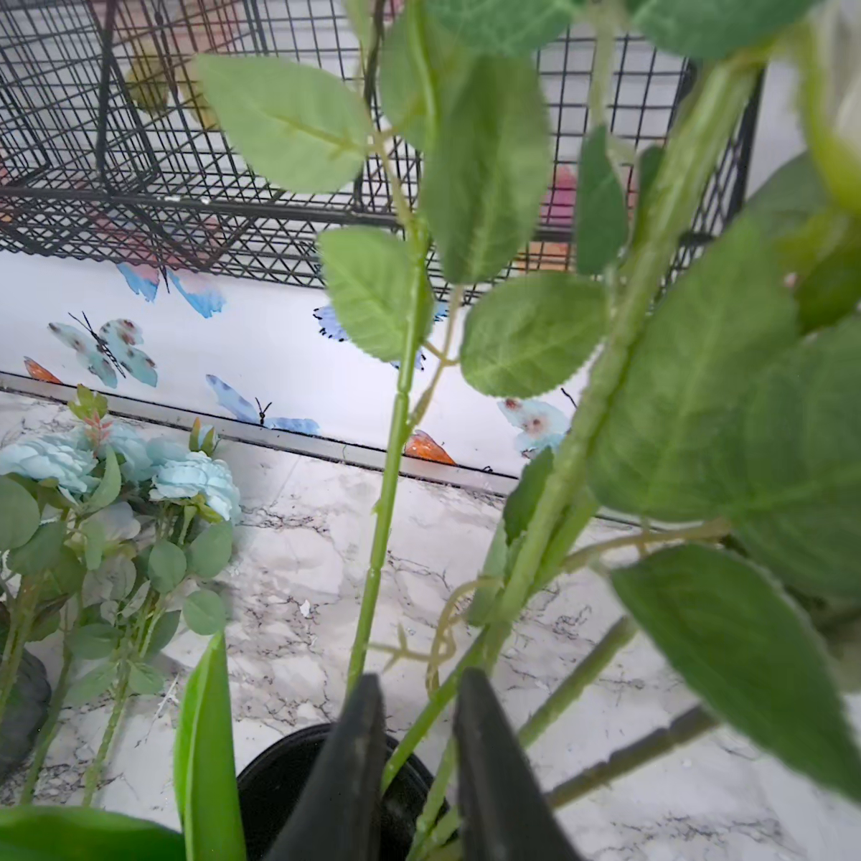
(1) How far does the TCP still need to travel forward to reach the level of the pale blue-tinged rose @ (191, 476)?
Solution: 29.1 centimetres.
(2) How far would my fingertips travel in a straight line to get to the thick green stem @ (28, 596)?
Solution: 37.0 centimetres.
(3) For the pale blue-tinged rose @ (191, 476), what's the left/right correction for the gripper?
Solution: Left: 19.0 centimetres.
